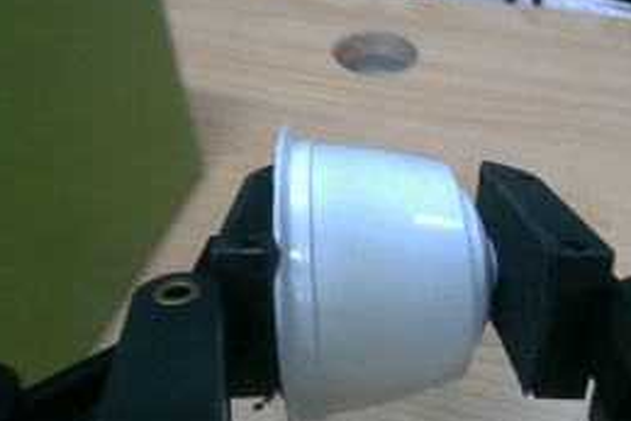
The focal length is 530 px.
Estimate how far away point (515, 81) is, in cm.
29.5
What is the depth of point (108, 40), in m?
0.161
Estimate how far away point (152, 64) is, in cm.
18.7
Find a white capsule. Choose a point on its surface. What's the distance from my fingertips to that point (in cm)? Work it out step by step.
Where the fingertips would meet: pixel (377, 215), depth ~ 11.2 cm
White capsule: pixel (373, 268), depth ~ 7.6 cm
Ahead = object depth - fingertip depth = 7.6 - 11.2 = -3.6 cm
Right of the fingertips ~ -0.3 cm
Down from the fingertips ~ 0.6 cm
Total distance = sqrt(ahead**2 + right**2 + down**2) = sqrt((-3.6)**2 + (-0.3)**2 + 0.6**2) = 3.7 cm
